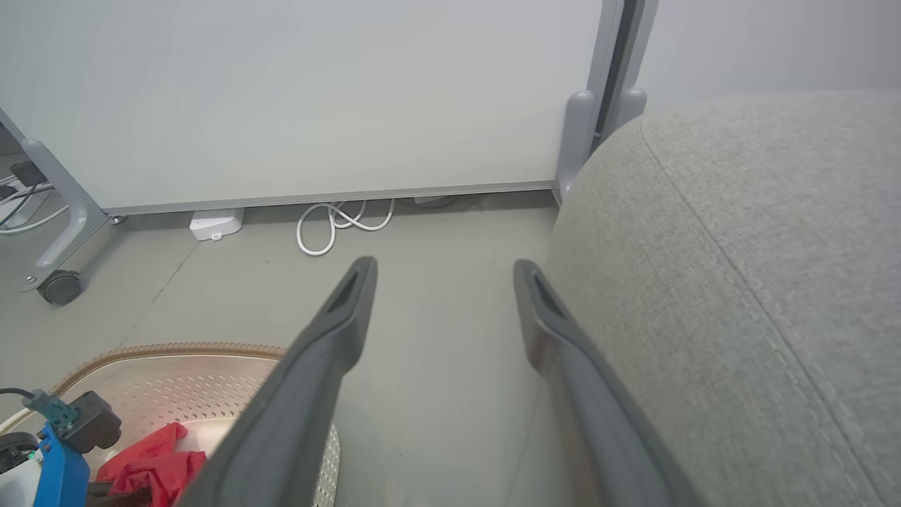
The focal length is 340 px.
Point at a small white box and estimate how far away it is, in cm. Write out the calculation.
Location: (216, 224)
Edges: (189, 227), (242, 223)
Span in the image = sqrt((242 - 189)^2 + (227 - 223)^2) = 53 px
Actual span ≈ 10.2 cm
Depth = focal length * actual span / span in the image = 340 * 10.2 / 53 = 65.4 cm
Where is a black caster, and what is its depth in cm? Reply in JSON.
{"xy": [60, 286], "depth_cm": 59.2}
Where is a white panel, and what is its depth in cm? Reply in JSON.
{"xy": [317, 92], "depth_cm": 51.9}
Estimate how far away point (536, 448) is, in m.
0.403
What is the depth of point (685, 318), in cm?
15.8
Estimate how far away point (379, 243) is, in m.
0.663
